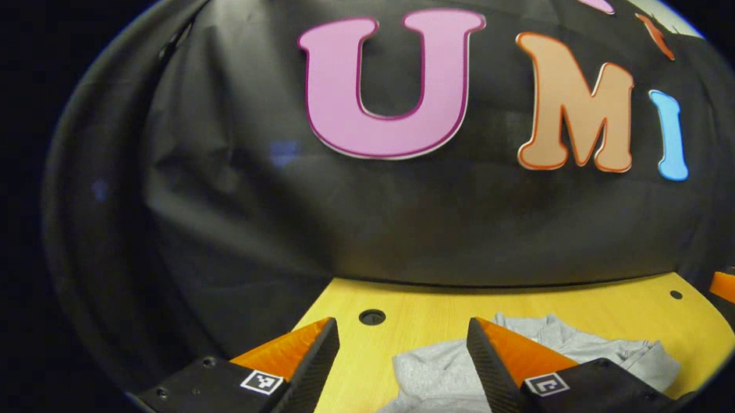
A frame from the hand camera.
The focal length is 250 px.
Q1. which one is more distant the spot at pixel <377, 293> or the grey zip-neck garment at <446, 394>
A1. the spot at pixel <377, 293>

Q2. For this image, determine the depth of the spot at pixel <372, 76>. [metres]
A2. 0.316 meters

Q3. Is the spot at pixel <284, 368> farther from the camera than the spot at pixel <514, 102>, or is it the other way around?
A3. the spot at pixel <514, 102>

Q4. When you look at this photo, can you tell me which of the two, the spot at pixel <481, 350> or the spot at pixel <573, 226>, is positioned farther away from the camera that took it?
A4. the spot at pixel <573, 226>

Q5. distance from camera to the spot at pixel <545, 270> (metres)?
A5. 0.409 meters

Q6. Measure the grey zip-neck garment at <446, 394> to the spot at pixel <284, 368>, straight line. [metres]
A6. 0.284 meters

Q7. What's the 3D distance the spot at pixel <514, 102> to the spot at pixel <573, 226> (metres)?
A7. 0.299 meters

